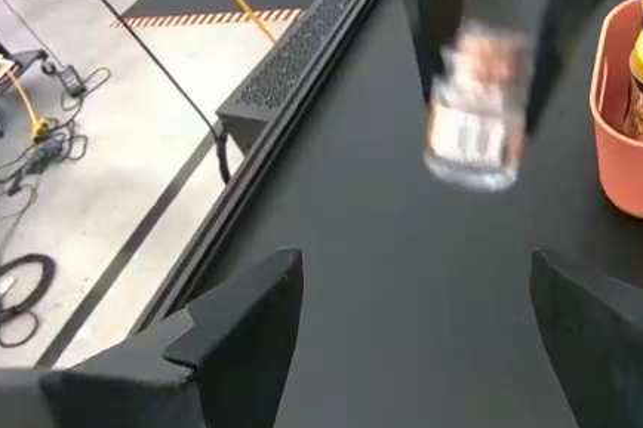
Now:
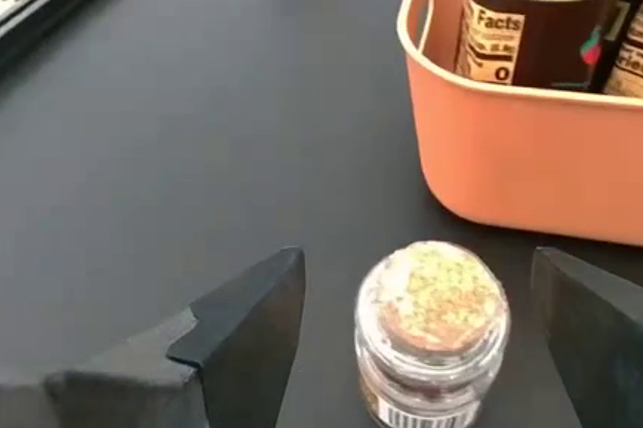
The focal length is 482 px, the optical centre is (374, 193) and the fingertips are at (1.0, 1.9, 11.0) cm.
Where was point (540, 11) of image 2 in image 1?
out of view
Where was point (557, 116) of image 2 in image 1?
out of view
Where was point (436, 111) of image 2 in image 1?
[614, 154]
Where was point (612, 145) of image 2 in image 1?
out of view
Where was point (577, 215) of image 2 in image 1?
out of view
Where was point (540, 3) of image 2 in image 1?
out of view
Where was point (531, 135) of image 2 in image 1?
out of view
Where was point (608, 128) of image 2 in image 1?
out of view
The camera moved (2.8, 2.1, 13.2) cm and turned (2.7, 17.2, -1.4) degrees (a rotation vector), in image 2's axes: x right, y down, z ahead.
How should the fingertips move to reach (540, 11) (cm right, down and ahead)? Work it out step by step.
Same point in image 1: out of view, so can't triangulate
Depth ≈ 13.6 cm
Right of the camera = (x − centre x) × depth ÷ focal length = (540 − 374) × 13.6 ÷ 482 = 4.7 cm
Down from the camera = (y − centre y) × depth ÷ focal length = (11 − 193) × 13.6 ÷ 482 = -5.1 cm
From the fingertips = (right, down, depth) − fingertips = (4.7, -5.1, 13.6) − (1.0, 1.9, 11.0) = (3.7, -7.0, 2.6) cm
If I closed now, would that point be between the fingertips? no
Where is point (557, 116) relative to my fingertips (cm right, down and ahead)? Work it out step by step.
Same point in image 1: out of view, so can't triangulate
Depth ≈ 13.7 cm
Right of the camera = (x − centre x) × depth ÷ focal length = (557 − 374) × 13.7 ÷ 482 = 5.2 cm
Down from the camera = (y − centre y) × depth ÷ focal length = (116 − 193) × 13.7 ÷ 482 = -2.2 cm
From the fingertips = (right, down, depth) − fingertips = (5.2, -2.2, 13.7) − (1.0, 1.9, 11.0) = (4.2, -4.1, 2.7) cm
If I closed now, would that point be between the fingertips? no
